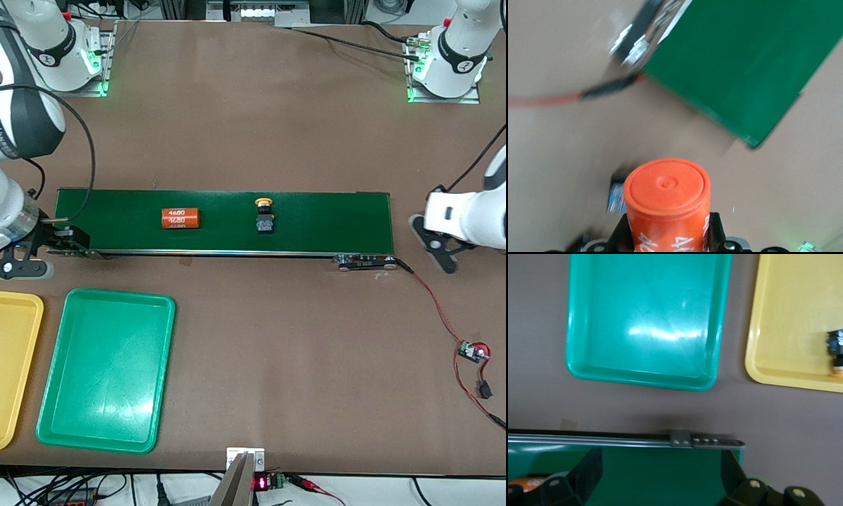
Operator: Distance of the orange cylinder located at (668,223) from the lens?
(A) 222mm (B) 28mm (C) 111mm (D) 56mm
Robot: (C) 111mm
Operator: Check if the point at (755,34) is closer to camera than the point at (574,105).
(A) No (B) Yes
Robot: (B) Yes
Operator: How far does the camera sit from the point at (765,184)?
(A) 751mm (B) 382mm
Robot: (B) 382mm
